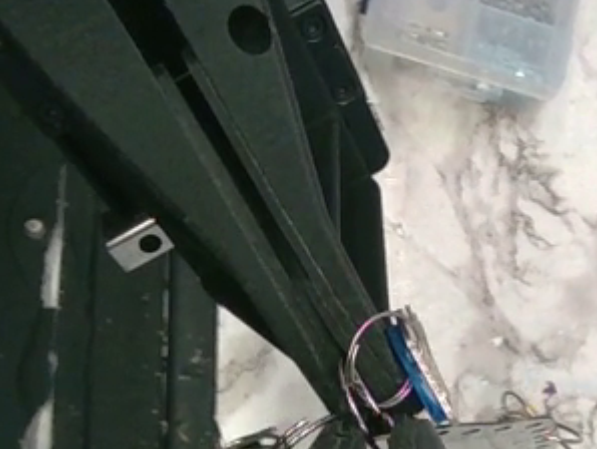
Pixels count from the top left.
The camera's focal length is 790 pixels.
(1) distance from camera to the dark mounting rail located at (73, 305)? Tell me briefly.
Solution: 490mm or so.
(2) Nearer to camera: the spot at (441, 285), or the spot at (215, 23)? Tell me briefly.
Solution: The closer one is the spot at (215, 23).
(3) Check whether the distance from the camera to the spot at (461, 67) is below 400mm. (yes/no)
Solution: no
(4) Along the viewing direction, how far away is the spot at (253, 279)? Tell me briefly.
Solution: Close to 156mm.
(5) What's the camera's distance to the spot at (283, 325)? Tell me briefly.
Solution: Maybe 155mm.
